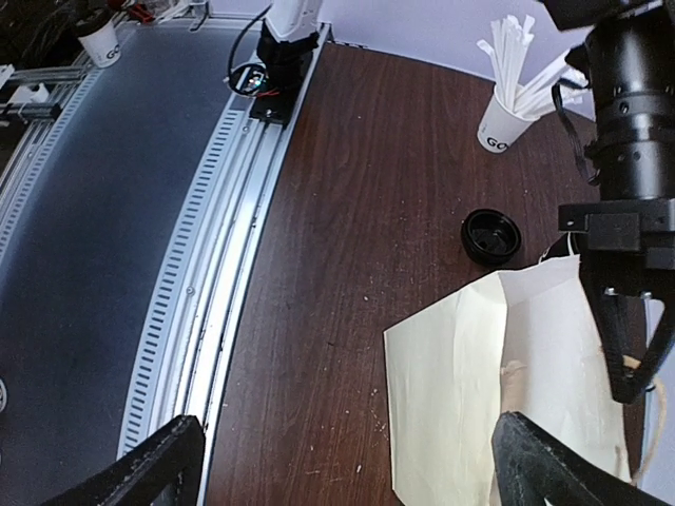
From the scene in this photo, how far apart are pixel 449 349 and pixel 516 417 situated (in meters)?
0.160

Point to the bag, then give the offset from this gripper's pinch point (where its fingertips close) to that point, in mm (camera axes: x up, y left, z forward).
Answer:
(475, 369), offset (-20, -81, 114)

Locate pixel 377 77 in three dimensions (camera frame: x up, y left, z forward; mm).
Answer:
(328, -65, 624)

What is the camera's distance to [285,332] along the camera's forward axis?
443 mm

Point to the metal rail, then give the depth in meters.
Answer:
(211, 285), 0.454 meters

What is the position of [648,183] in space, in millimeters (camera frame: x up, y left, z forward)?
(30, -140, 120)

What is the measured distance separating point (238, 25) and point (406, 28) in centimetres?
36.2

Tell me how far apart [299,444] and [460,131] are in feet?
1.839

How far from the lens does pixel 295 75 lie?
1.835 ft

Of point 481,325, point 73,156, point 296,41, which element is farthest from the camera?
point 73,156

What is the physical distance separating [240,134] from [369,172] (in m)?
0.217

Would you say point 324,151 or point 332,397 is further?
point 324,151

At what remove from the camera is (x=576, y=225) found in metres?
0.141

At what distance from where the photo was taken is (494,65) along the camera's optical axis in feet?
1.448

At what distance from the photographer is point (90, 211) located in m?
0.470

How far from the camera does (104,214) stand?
47.1cm

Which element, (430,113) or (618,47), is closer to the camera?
(618,47)

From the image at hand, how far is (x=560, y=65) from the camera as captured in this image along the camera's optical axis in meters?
0.427

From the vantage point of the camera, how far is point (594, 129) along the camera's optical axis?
66.3cm
